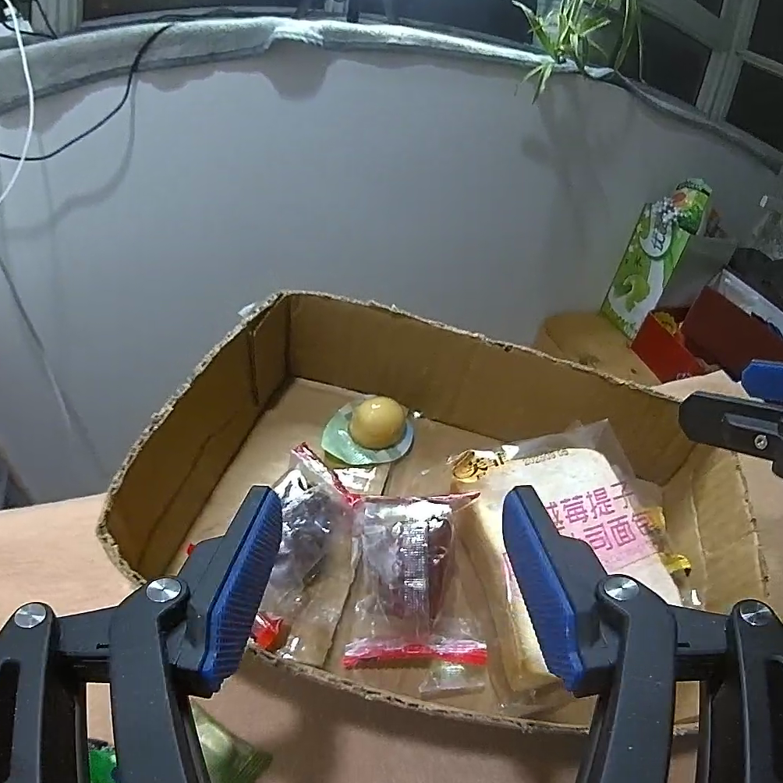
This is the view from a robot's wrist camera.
true width of the round brown sweet ... 2.8 centimeters
shallower of the potted plant and the cardboard box located at (265, 393) ... the cardboard box
nearer of the round brown sweet and the green packet ... the green packet
